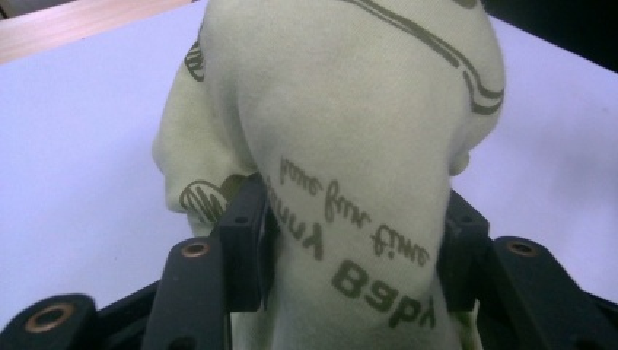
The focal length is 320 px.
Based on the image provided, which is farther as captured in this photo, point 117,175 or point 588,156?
point 588,156

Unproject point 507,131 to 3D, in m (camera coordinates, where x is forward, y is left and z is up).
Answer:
(0.281, -0.178, 0.038)

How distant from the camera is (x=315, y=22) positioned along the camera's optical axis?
63mm

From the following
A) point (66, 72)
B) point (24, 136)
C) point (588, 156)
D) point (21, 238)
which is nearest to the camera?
point (21, 238)

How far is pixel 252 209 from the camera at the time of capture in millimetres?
77

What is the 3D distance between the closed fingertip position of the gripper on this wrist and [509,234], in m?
0.177

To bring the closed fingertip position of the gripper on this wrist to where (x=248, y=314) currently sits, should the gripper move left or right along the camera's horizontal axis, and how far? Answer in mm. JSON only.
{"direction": "left", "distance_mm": 26}

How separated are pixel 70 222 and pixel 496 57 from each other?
0.719ft

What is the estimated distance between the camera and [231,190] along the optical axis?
0.305ft

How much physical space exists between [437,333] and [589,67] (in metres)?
0.452

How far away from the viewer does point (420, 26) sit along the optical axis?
64mm

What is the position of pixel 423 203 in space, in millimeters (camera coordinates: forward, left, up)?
(56, -20, -5)

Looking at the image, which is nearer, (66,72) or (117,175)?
(117,175)

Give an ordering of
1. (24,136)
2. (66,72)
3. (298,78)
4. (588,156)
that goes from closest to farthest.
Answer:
1. (298,78)
2. (24,136)
3. (66,72)
4. (588,156)

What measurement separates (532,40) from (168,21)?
417mm

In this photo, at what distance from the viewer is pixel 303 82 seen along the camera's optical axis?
0.198ft

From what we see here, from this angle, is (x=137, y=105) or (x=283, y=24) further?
(x=137, y=105)

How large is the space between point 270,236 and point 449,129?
0.152ft

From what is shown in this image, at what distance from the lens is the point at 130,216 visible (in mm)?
189

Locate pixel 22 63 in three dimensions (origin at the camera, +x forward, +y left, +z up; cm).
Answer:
(24.5, 22.4, 8.6)

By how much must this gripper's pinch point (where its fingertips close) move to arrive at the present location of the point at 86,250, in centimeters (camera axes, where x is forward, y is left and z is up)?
(6.1, 13.4, -3.5)

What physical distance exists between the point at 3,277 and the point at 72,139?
0.093 meters

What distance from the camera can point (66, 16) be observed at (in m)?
0.317

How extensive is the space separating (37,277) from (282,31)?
0.188 metres

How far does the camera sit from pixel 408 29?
0.064 m

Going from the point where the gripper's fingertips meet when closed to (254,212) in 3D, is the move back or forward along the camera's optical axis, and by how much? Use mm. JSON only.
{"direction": "back", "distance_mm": 38}

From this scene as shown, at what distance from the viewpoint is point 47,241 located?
0.175 meters
